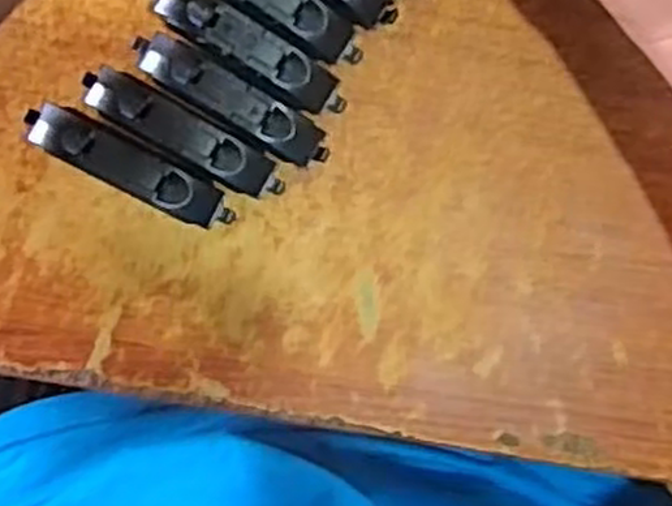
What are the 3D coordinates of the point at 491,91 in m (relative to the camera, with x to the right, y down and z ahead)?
(0.062, -0.064, 0.376)

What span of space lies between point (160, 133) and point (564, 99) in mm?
160

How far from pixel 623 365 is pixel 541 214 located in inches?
2.81

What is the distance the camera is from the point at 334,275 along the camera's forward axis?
1.234 ft

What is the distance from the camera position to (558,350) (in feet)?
1.269

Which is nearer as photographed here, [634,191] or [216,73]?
[216,73]

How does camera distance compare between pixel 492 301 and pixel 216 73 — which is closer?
pixel 216 73

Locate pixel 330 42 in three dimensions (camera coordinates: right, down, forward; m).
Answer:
(-0.002, -0.080, 0.358)

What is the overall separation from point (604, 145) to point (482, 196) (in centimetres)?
5.5

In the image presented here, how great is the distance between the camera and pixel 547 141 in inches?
14.87

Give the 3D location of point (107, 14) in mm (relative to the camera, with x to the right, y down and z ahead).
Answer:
(-87, -91, 362)

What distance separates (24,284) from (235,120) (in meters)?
0.102

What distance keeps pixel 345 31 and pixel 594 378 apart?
0.567 feet

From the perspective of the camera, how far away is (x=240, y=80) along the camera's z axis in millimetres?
349

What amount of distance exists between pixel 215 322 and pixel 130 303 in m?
0.033

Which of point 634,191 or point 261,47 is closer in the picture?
point 261,47

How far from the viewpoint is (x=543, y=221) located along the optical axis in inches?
14.95

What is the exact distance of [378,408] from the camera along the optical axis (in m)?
0.381

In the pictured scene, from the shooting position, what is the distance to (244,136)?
1.159ft

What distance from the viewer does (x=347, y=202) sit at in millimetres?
374

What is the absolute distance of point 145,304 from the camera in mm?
371
